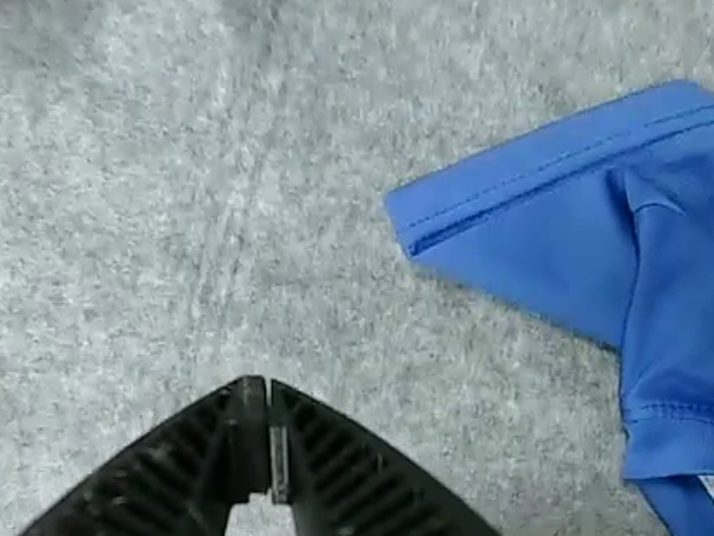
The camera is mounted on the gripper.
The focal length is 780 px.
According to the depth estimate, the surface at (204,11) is 24.7 centimetres from the camera.
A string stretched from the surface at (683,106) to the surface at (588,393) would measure 9.2 centimetres.
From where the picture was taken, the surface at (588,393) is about 25.4 centimetres away.
